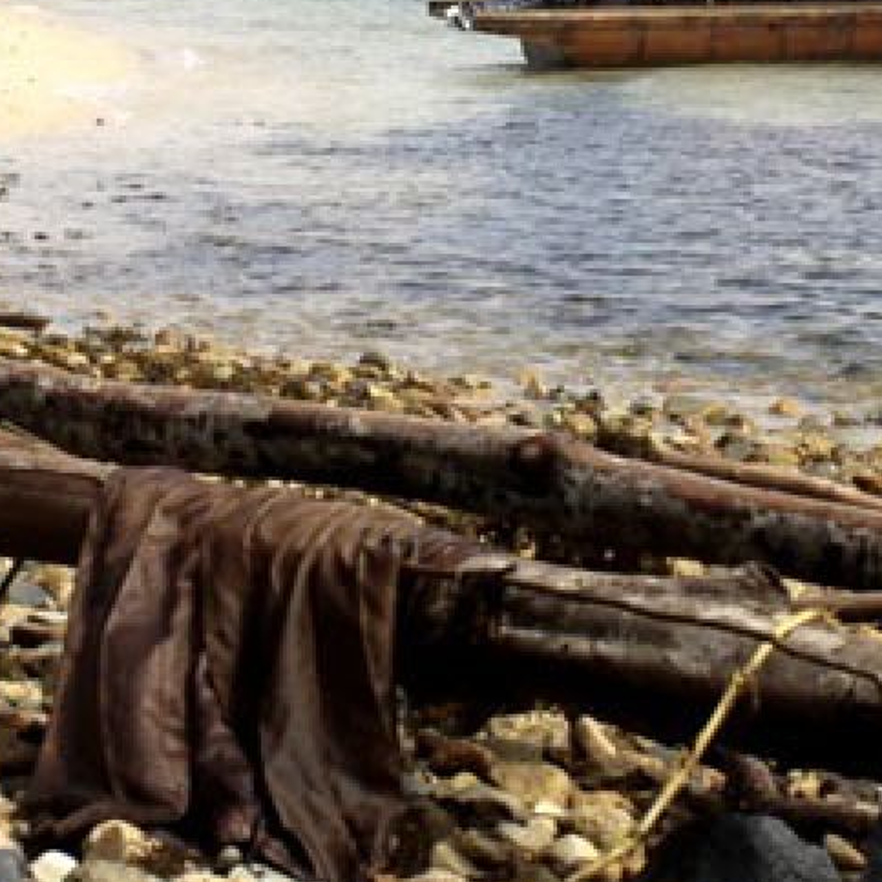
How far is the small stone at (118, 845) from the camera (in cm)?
385.2
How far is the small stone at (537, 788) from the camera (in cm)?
442.2
